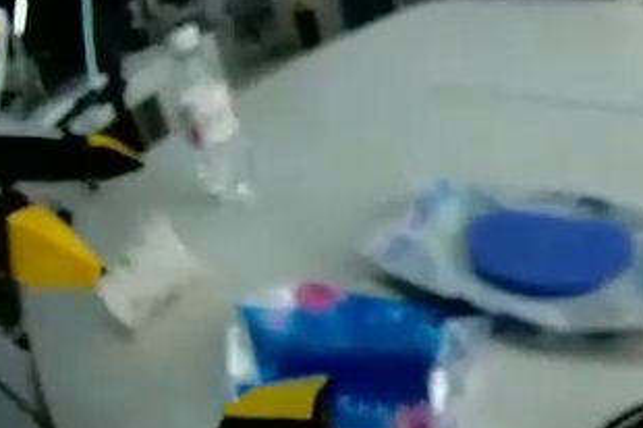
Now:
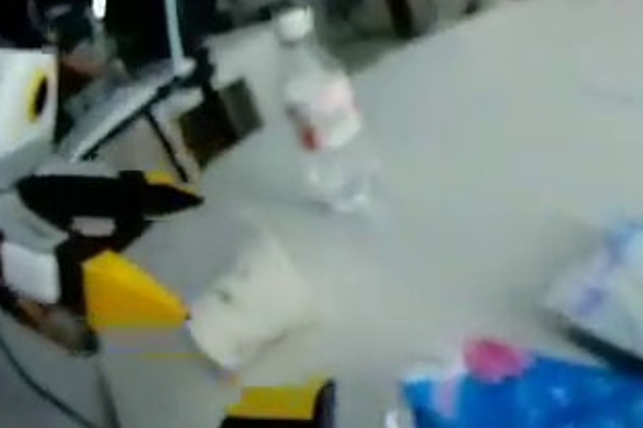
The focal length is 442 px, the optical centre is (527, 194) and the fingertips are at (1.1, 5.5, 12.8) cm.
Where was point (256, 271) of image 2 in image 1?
[150, 240]
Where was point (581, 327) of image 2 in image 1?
[389, 270]
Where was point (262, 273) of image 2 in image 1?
[155, 241]
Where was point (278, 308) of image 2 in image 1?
[167, 270]
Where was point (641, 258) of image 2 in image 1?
[448, 215]
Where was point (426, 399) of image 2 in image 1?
[259, 321]
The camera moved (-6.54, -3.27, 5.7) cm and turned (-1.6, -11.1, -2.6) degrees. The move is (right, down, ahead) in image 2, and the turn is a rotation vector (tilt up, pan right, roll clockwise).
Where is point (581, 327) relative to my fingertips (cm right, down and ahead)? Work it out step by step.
In image 1: (389, 270)
Lens distortion: too large to triangulate
Depth by eye ≈ 22.5 cm
Right of the camera ≈ 2.9 cm
Down from the camera ≈ 7.0 cm
From the fingertips = (right, down, depth) - fingertips = (2.9, 7.0, 22.5) - (1.1, 5.5, 12.8) = (1.8, 1.5, 9.7) cm
Between the fingers? no
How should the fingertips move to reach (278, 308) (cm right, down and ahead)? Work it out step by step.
In image 1: (167, 270)
Lens distortion: large, but it has little effect on this depth
Corrected for the turn = (167, 270) rotated by (1.6, 11.1, 2.6) degrees = (290, 236)
Disparity in y = 236 - 308 = -72 px
Pixels from centre = 236 - 194 = 42 px
Depth = (focal length · move down - pixels from centre · move ahead) / disparity = (442 · (-3.27) - 42 · 5.7) / (-72) = (-1445.34 - 239.4) / (-72) = -1684.74 / (-72) = 23.4 cm
Right of the camera ≈ -15.3 cm
Down from the camera ≈ 7.1 cm
From the fingertips = (right, down, depth) - fingertips = (-15.3, 7.1, 23.4) - (1.1, 5.5, 12.8) = (-16.4, 1.6, 10.6) cm
Between the fingers? no
